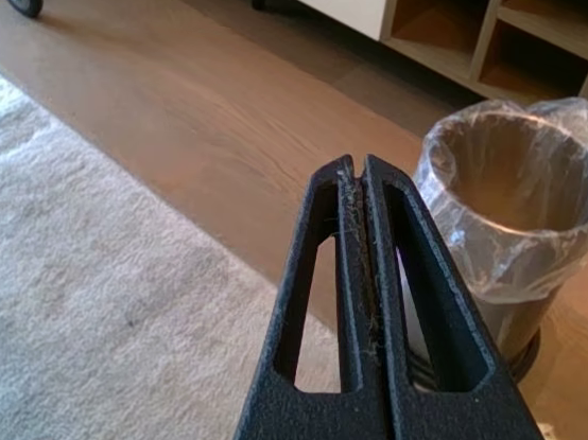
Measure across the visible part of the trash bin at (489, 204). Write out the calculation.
Actual span: about 19.7 cm
Endpoints: (418, 163), (586, 260)
Apparent span = sqrt((586 - 418)^2 + (260 - 163)^2) = 194 px
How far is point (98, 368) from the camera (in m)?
0.892
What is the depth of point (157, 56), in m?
1.369
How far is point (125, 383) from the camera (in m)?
0.881
